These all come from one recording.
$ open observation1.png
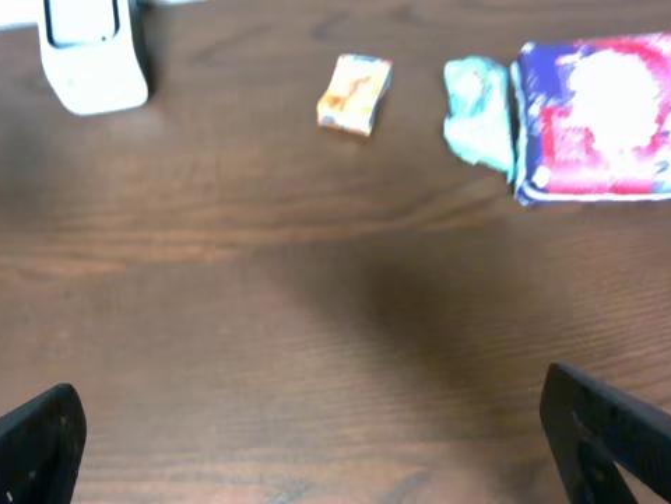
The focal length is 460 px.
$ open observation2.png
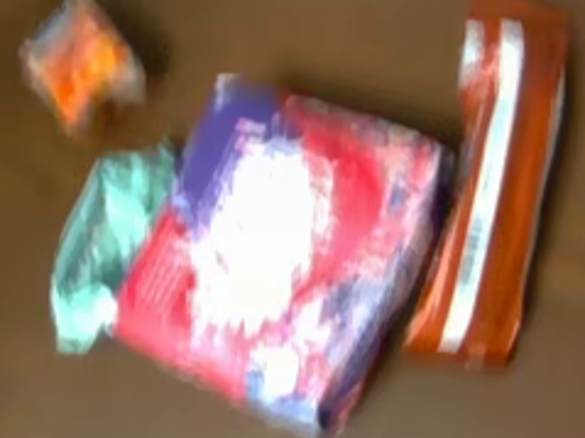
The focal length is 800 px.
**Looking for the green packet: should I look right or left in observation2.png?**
left

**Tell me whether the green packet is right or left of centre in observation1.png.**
right

